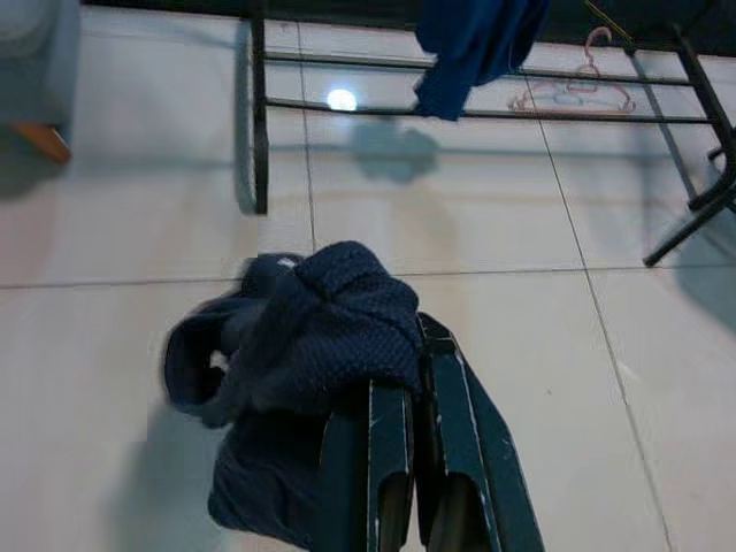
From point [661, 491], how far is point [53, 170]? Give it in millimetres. Close to 1221 millimetres.
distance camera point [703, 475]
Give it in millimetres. Close to 861 millimetres.
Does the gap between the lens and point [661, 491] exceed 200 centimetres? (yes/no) no
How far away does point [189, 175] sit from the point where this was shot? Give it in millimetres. I'd say 861 millimetres.
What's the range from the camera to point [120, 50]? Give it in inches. The camera is 36.7 inches from point [120, 50].
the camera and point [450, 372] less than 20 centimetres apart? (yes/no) yes
